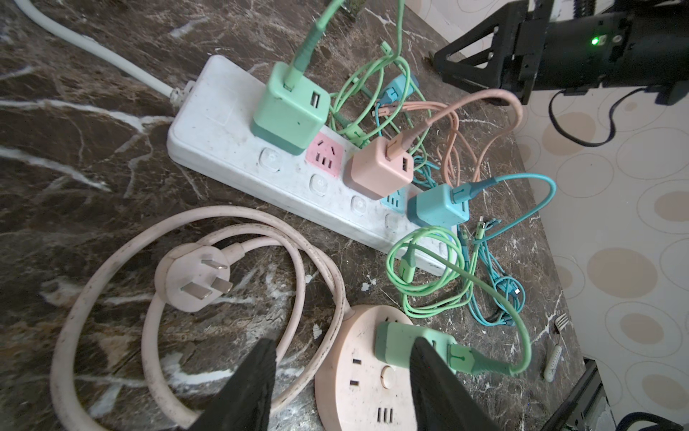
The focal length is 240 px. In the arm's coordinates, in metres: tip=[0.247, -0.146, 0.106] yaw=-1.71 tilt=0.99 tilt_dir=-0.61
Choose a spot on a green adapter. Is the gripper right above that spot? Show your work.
Green adapter: pixel (289, 108)
Where the gripper would land: (258, 337)
Gap right in the picture ~ -0.019 m, after correcting for the viewing angle (in raw pixels, the point is right of the landing spot)
Gap up in the picture ~ 0.124 m
Picture right, in the arm's axes = (cos(yaw), sin(yaw)) = (cos(-1.71), sin(-1.71)) = (-0.139, -0.990)
Picture up, in the arm's axes = (-sin(yaw), cos(yaw)) = (0.990, -0.139)
Move = gap right * picture right + gap up * picture up = -0.019 * (-0.139, -0.990) + 0.124 * (0.990, -0.139) = (0.125, 0.002) m
Goal = tip + move = (0.247, -0.146) + (0.125, 0.002) = (0.372, -0.144) m
Distance to move = sqrt(0.125**2 + 0.002**2) = 0.125 m
Lined up (within 0.02 m)? 0.125 >= 0.02, so no
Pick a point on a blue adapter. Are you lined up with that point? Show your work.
Blue adapter: pixel (438, 207)
Where the gripper would land: (258, 337)
Gap right in the picture ~ 0.132 m
Gap up in the picture ~ 0.100 m
Picture right, in the arm's axes = (cos(yaw), sin(yaw)) = (cos(-1.71), sin(-1.71)) = (-0.139, -0.990)
Picture up, in the arm's axes = (-sin(yaw), cos(yaw)) = (0.990, -0.139)
Move = gap right * picture right + gap up * picture up = 0.132 * (-0.139, -0.990) + 0.100 * (0.990, -0.139) = (0.081, -0.145) m
Goal = tip + move = (0.247, -0.146) + (0.081, -0.145) = (0.328, -0.291) m
Distance to move = sqrt(0.081**2 + (-0.145)**2) = 0.166 m
Lined up (within 0.02 m)? 0.166 >= 0.02, so no
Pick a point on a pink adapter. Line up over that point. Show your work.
Pink adapter: pixel (381, 167)
Where the gripper would land: (258, 337)
Gap right in the picture ~ 0.055 m
Gap up in the picture ~ 0.110 m
Picture right, in the arm's axes = (cos(yaw), sin(yaw)) = (cos(-1.71), sin(-1.71)) = (-0.139, -0.990)
Picture up, in the arm's axes = (-sin(yaw), cos(yaw)) = (0.990, -0.139)
Move = gap right * picture right + gap up * picture up = 0.055 * (-0.139, -0.990) + 0.110 * (0.990, -0.139) = (0.101, -0.070) m
Goal = tip + move = (0.247, -0.146) + (0.101, -0.070) = (0.348, -0.216) m
Distance to move = sqrt(0.101**2 + (-0.070)**2) = 0.123 m
Lined up before moving (within 0.02 m)? 0.123 >= 0.02, so no
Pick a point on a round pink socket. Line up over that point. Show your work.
Round pink socket: pixel (357, 388)
Where the gripper would land: (258, 337)
Gap right in the picture ~ 0.065 m
Gap up in the picture ~ -0.032 m
Picture right, in the arm's axes = (cos(yaw), sin(yaw)) = (cos(-1.71), sin(-1.71)) = (-0.139, -0.990)
Picture up, in the arm's axes = (-sin(yaw), cos(yaw)) = (0.990, -0.139)
Move = gap right * picture right + gap up * picture up = 0.065 * (-0.139, -0.990) + (-0.032) * (0.990, -0.139) = (-0.041, -0.060) m
Goal = tip + move = (0.247, -0.146) + (-0.041, -0.060) = (0.206, -0.206) m
Distance to move = sqrt((-0.041)**2 + (-0.060)**2) = 0.073 m
Lined up before moving (within 0.02 m)? 0.073 >= 0.02, so no
